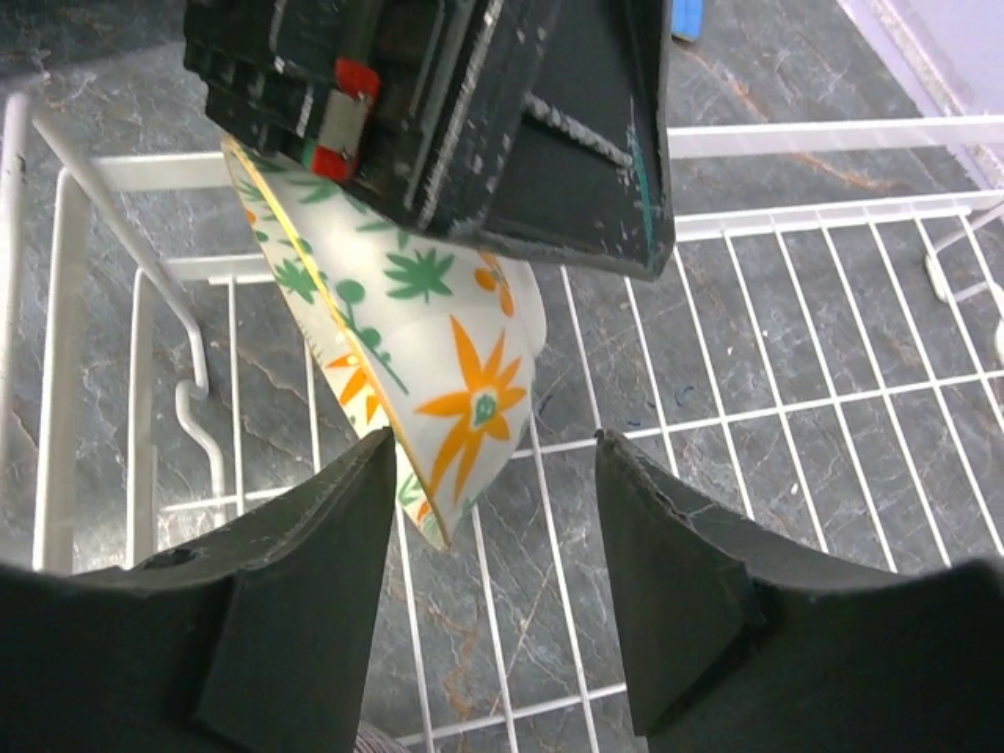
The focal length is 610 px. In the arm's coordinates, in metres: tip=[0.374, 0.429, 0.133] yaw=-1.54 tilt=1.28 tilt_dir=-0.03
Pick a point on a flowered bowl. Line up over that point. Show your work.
Flowered bowl: pixel (424, 330)
Going straight down, the gripper lands at: (494, 447)
Offset right in the picture ≈ -0.021 m
Offset up in the picture ≈ 0.015 m
Picture right, in the arm's axes = (cos(yaw), sin(yaw)) = (cos(-1.54), sin(-1.54)) = (0.031, -1.000)
Picture up, in the arm's axes = (-sin(yaw), cos(yaw)) = (1.000, 0.031)
Move = offset right × picture right + offset up × picture up = -0.021 × (0.031, -1.000) + 0.015 × (1.000, 0.031) = (0.014, 0.021) m
Target = tip + move = (0.374, 0.429) + (0.014, 0.021) = (0.388, 0.450) m
Length of the move = √(0.014² + 0.021²) = 0.025 m
Already lined up (within 0.02 m)? 0.025 ≥ 0.02, so no
